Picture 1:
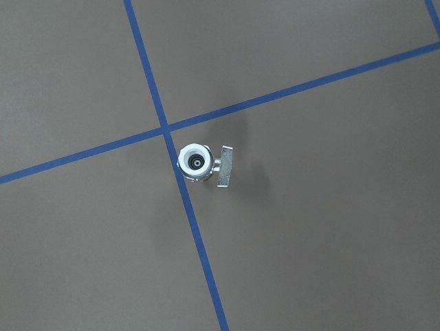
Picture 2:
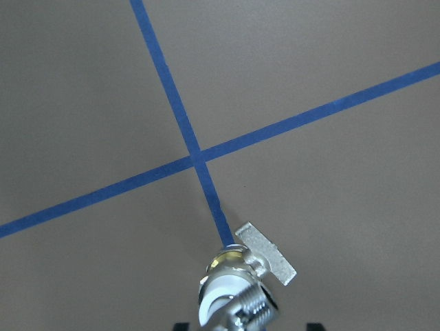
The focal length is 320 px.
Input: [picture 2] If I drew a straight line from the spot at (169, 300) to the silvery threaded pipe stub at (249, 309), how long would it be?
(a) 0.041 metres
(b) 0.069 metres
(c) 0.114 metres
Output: (c) 0.114 metres
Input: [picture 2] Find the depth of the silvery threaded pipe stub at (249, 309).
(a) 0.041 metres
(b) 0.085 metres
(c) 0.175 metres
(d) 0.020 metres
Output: (c) 0.175 metres
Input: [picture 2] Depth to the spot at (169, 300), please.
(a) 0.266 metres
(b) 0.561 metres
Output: (a) 0.266 metres
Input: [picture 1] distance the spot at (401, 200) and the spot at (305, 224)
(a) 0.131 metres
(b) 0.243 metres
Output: (a) 0.131 metres
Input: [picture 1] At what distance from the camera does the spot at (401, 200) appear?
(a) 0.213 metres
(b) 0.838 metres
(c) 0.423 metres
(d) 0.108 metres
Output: (c) 0.423 metres
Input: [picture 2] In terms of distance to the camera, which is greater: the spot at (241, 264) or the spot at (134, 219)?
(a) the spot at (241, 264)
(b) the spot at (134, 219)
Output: (b) the spot at (134, 219)
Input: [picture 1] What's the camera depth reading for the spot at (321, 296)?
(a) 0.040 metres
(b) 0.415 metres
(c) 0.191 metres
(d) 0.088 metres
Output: (b) 0.415 metres
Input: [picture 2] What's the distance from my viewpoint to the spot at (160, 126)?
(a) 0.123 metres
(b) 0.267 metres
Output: (b) 0.267 metres
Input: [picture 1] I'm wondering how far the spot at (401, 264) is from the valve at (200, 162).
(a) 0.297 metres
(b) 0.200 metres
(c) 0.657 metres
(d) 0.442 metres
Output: (a) 0.297 metres
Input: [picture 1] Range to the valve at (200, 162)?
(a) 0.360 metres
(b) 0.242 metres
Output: (a) 0.360 metres
